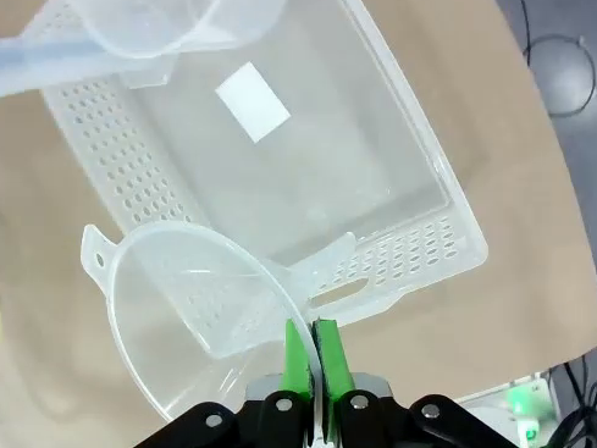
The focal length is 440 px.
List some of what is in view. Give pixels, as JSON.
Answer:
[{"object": "clear funnel", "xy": [191, 305]}]

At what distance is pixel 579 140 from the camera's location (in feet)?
3.073

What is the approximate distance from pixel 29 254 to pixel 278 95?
1.141ft

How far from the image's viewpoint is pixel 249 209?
35.1 cm

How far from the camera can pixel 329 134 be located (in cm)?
31.3

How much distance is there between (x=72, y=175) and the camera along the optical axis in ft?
1.269

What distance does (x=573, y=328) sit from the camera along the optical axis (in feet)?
1.029

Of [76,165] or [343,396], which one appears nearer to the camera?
[343,396]

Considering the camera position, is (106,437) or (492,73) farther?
(106,437)

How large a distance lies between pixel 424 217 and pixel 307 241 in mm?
93

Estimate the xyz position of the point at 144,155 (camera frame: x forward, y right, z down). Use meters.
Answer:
(0.338, -0.123, -0.055)

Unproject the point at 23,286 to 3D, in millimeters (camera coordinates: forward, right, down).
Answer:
(471, -339, 75)

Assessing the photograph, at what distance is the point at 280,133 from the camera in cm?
32.2

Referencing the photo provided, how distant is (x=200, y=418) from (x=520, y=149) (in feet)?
0.889

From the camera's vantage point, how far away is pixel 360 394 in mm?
110

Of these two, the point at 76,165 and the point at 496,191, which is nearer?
the point at 496,191

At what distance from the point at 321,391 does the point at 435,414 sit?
0.039 m

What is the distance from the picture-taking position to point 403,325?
353 millimetres
